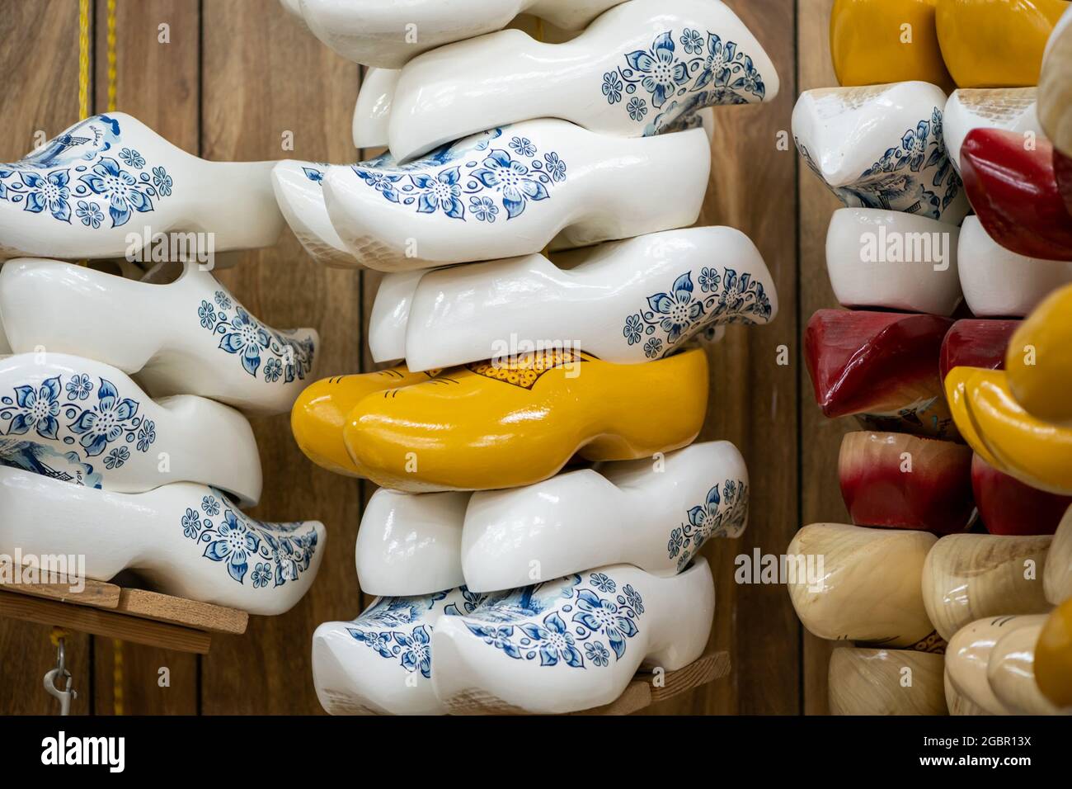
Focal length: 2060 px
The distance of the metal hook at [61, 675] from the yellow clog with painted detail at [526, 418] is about 1.5 feet.
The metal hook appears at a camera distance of 5.5 feet.
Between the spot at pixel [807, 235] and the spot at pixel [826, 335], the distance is 0.9 feet.
